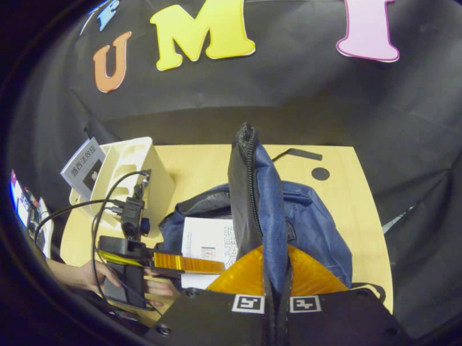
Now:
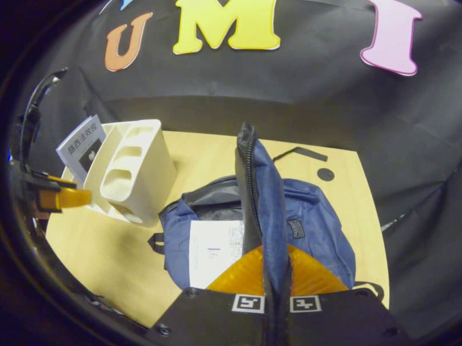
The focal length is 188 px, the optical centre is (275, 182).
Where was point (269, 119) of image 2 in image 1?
[258, 123]
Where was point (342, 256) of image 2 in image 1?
[336, 257]
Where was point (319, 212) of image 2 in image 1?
[312, 213]
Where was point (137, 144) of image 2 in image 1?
[132, 162]
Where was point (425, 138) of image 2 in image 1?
[422, 126]
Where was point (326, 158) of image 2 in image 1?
[321, 157]
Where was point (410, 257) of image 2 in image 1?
[422, 250]
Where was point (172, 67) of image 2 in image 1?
[158, 83]
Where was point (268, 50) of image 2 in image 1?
[245, 55]
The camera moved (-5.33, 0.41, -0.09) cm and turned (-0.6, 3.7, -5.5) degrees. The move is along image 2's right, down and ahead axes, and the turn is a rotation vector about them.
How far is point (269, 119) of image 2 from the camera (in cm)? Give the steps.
Same point in image 1: (258, 123)
Lens distortion: too large to triangulate
Depth by eye ≈ 59.0 cm
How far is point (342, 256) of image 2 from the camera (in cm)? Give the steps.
Same point in image 1: (336, 257)
Lens distortion: too large to triangulate
Depth by eye ≈ 32.6 cm
